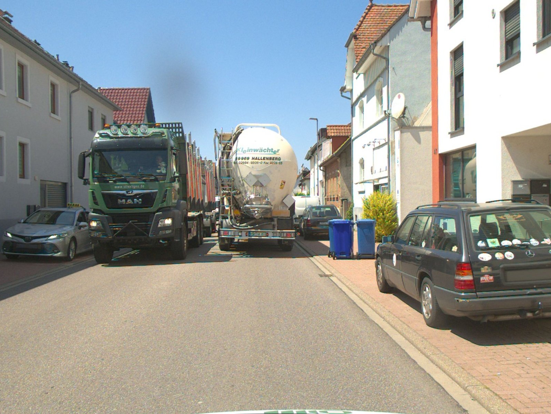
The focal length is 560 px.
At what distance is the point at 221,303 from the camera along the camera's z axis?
8.68 m

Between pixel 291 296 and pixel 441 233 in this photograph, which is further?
pixel 291 296

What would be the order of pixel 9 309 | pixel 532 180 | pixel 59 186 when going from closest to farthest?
pixel 9 309
pixel 532 180
pixel 59 186

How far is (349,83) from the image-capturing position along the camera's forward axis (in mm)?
30212

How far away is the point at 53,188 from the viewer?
76.4 ft

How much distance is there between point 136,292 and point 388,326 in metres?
4.85

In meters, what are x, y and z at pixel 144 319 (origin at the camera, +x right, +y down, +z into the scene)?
(-1.74, 1.42, 7.38)

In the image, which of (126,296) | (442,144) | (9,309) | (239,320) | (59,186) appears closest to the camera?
(239,320)

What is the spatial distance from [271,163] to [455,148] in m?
5.19

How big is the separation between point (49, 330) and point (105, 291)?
10.6 feet

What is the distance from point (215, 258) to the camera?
15.8m

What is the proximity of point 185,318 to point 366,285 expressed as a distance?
4.12 meters

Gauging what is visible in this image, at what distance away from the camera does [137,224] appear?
49.3 ft

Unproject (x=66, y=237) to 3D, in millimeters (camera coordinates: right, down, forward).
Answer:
(-5926, 814, 15777)

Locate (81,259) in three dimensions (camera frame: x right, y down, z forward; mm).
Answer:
(-5786, 1493, 16646)

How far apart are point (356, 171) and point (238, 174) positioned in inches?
590

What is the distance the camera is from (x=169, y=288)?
10065mm

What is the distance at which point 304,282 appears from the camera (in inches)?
435

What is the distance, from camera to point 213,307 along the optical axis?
8189mm

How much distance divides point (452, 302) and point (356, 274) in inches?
232

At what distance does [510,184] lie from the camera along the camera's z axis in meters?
12.1

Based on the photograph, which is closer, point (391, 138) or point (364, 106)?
point (391, 138)
